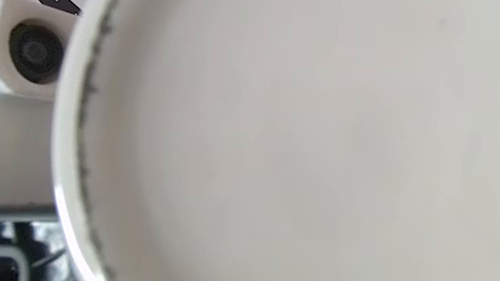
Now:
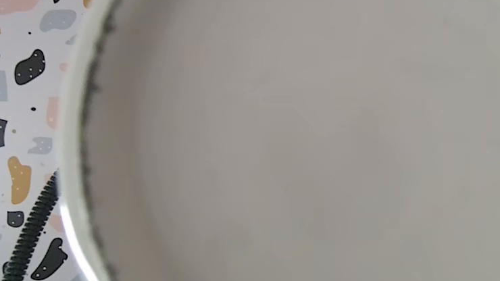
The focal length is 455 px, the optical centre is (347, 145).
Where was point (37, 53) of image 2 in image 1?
out of view
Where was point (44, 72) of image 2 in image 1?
out of view
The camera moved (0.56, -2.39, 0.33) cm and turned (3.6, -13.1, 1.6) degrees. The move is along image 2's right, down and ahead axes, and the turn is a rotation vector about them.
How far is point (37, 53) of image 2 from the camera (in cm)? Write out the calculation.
In image 1: out of view, so can't triangulate
Depth: about 60.1 cm
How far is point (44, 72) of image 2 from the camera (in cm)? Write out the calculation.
In image 1: out of view, so can't triangulate
Depth: about 60.5 cm
